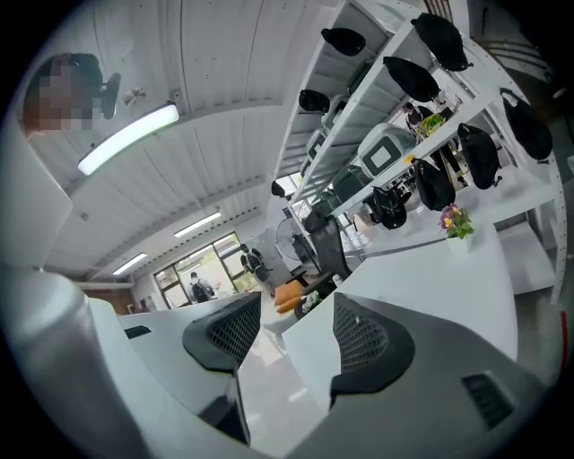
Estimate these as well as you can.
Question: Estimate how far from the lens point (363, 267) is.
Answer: 26.3in

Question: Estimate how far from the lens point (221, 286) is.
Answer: 159.7in

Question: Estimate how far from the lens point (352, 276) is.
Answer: 25.5in

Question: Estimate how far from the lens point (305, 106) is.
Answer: 27.8in

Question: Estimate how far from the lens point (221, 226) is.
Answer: 172.6in

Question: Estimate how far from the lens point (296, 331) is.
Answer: 18.2in

